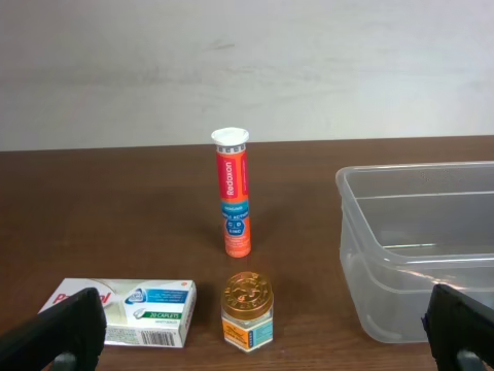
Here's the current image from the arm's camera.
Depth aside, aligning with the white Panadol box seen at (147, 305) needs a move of 96 mm left and 131 mm down.
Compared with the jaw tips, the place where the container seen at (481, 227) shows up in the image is higher.
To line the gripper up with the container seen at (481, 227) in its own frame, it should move 227 mm right and 123 mm down.
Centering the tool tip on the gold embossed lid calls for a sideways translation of 14 mm left.
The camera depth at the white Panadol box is 266 mm.
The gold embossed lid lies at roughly 245 mm from the camera.
